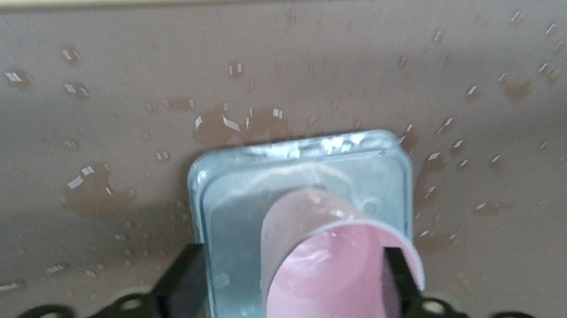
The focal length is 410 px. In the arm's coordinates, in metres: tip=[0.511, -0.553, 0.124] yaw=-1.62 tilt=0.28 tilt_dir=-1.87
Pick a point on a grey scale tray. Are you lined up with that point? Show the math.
Grey scale tray: pixel (295, 182)
Going straight down, the gripper lands at: (281, 248)
Error right in the picture ~ 0.020 m
Error up in the picture ~ 0.011 m
Picture right, in the arm's axes = (cos(yaw), sin(yaw)) = (cos(-1.62), sin(-1.62)) = (-0.049, -0.999)
Picture up, in the arm's axes = (-sin(yaw), cos(yaw)) = (0.999, -0.049)
Move = error right * picture right + error up * picture up = 0.020 * (-0.049, -0.999) + 0.011 * (0.999, -0.049) = (0.010, -0.021) m
Target = tip + move = (0.511, -0.553) + (0.010, -0.021) = (0.521, -0.574) m
Length of the move = sqrt(0.010**2 + (-0.021)**2) = 0.023 m
Lined up (within 0.02 m)? 0.023 >= 0.02, so no
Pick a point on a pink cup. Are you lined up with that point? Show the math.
Pink cup: pixel (331, 289)
Going straight down, the gripper lands at: (281, 248)
Error right in the picture ~ 0.034 m
Error up in the picture ~ -0.049 m
Picture right, in the arm's axes = (cos(yaw), sin(yaw)) = (cos(-1.62), sin(-1.62)) = (-0.049, -0.999)
Picture up, in the arm's axes = (-sin(yaw), cos(yaw)) = (0.999, -0.049)
Move = error right * picture right + error up * picture up = 0.034 * (-0.049, -0.999) + (-0.049) * (0.999, -0.049) = (-0.051, -0.032) m
Target = tip + move = (0.511, -0.553) + (-0.051, -0.032) = (0.460, -0.585) m
Length of the move = sqrt((-0.051)**2 + (-0.032)**2) = 0.060 m
Lined up (within 0.02 m)? 0.060 >= 0.02, so no
